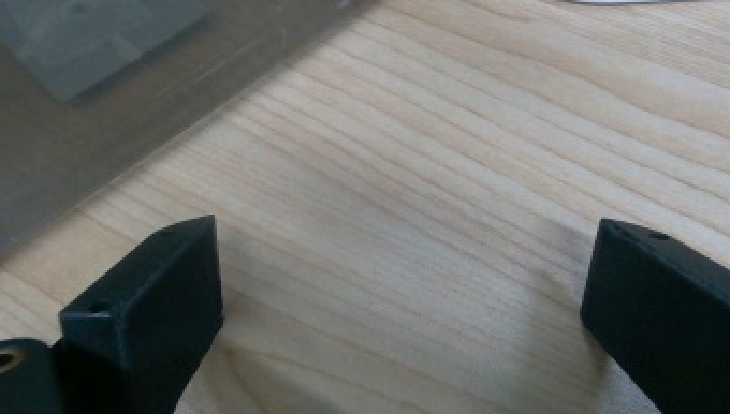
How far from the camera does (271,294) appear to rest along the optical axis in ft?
0.34

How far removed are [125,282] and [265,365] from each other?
0.130 feet

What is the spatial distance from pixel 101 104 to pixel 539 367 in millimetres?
131

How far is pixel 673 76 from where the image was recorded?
13.7 cm

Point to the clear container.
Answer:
(31, 104)

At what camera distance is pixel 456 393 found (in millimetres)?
93

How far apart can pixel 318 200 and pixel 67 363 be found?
0.216 feet

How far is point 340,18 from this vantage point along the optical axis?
0.15 metres

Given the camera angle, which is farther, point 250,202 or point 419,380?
point 250,202

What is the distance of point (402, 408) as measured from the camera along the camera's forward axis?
0.09 metres

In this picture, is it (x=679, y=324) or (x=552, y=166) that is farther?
(x=552, y=166)

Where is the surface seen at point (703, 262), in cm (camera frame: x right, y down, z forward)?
(5.1, 0.9, 7.1)

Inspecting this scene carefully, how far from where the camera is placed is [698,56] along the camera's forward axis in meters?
0.14

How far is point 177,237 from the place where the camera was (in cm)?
7.9

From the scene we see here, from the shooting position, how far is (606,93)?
13.4 centimetres

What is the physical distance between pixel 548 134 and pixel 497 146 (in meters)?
0.01

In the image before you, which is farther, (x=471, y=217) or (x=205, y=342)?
(x=471, y=217)

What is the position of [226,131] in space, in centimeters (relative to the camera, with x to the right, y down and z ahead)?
(-3.7, -2.0, 12.6)
